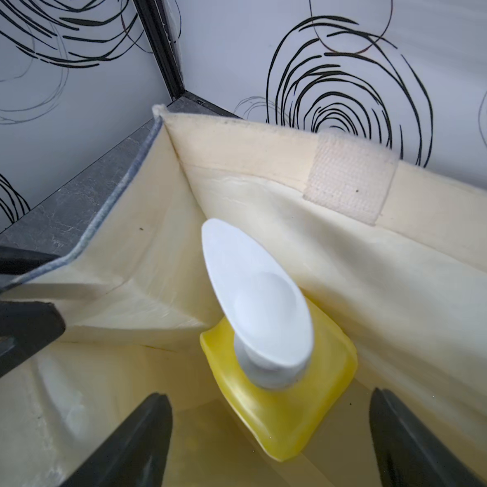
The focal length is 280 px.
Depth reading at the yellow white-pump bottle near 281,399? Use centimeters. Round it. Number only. 13
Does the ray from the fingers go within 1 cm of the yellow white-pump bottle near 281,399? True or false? False.
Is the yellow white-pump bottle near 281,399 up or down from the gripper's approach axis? down
